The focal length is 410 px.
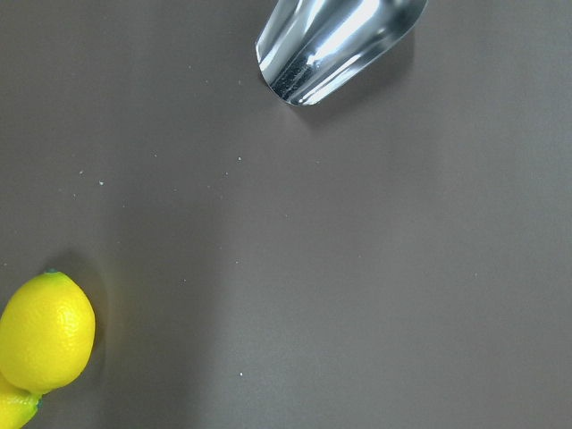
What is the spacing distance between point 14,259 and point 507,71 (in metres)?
0.444

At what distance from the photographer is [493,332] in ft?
1.133

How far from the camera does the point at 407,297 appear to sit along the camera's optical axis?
0.346 meters

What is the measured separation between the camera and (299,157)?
0.346 m

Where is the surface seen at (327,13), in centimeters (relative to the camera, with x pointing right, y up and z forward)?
(3.1, 15.4, 32.0)

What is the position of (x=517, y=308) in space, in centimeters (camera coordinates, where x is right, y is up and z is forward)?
(19.3, -8.0, 34.5)

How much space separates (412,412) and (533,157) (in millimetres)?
236

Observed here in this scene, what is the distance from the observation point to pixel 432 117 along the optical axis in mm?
343

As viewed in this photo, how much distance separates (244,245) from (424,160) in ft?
0.547

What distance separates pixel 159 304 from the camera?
350mm

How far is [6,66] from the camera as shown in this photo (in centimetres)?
35.0

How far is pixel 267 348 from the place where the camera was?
34.9 cm

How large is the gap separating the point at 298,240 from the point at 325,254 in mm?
26

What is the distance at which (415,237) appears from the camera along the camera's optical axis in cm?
34.5

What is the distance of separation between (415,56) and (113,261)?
306 mm

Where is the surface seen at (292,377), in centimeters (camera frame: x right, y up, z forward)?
(0.5, -13.9, 34.9)

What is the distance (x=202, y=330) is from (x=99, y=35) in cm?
26.4

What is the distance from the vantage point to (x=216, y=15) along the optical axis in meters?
0.346
